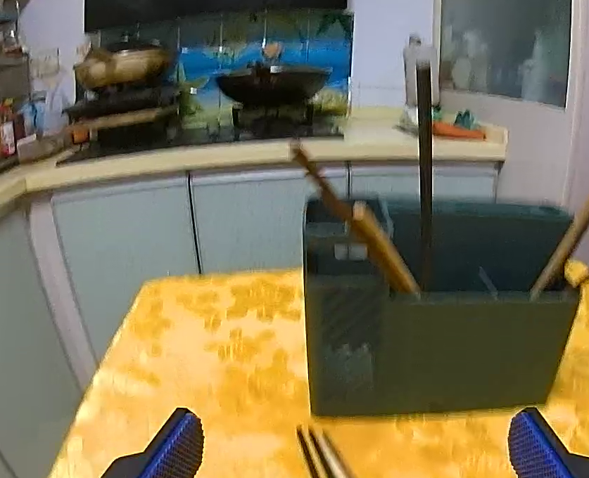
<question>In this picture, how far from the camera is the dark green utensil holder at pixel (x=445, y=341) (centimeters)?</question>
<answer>About 28.8 centimeters.</answer>
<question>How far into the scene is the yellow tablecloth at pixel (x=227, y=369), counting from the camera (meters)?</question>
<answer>Roughly 0.395 meters from the viewpoint.</answer>
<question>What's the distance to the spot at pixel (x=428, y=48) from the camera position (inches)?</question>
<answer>Depth: 51.5 inches.</answer>
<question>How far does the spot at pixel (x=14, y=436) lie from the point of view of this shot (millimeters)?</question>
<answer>Estimated at 751 millimeters.</answer>
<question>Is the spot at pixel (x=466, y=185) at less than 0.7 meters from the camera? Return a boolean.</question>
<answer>false</answer>
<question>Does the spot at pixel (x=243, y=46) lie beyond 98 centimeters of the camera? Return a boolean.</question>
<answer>true</answer>
